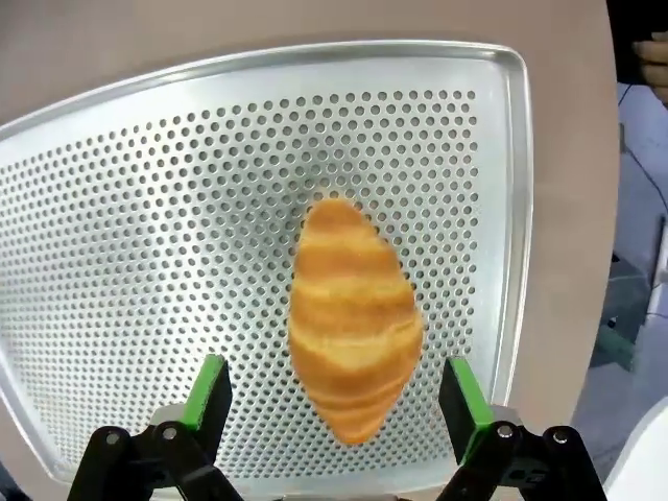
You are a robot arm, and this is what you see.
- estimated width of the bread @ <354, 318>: 0.066 metres
